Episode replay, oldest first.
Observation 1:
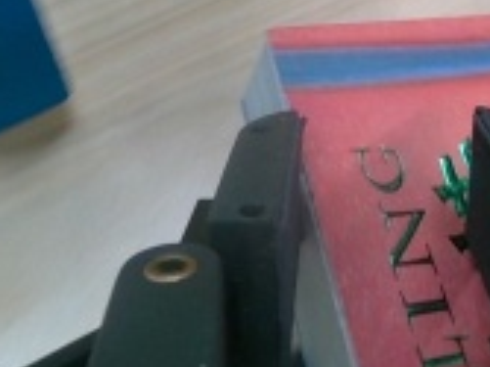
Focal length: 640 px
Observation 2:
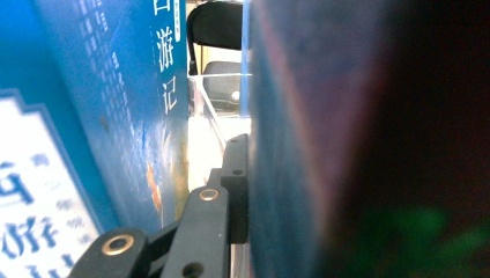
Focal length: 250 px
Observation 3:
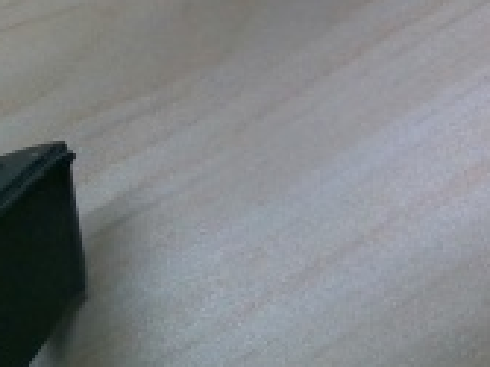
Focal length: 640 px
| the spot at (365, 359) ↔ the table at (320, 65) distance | 5 cm |
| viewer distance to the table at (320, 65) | 11 cm |
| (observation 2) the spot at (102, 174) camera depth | 6 cm |
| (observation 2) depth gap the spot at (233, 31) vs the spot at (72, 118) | 80 cm |
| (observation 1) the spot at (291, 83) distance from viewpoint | 10 cm |
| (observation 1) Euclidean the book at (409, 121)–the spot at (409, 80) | 1 cm |
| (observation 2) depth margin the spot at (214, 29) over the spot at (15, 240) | 78 cm |
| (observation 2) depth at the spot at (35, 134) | 4 cm |
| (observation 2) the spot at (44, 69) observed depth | 4 cm |
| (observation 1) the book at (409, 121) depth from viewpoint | 10 cm |
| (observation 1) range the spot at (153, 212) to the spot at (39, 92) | 4 cm |
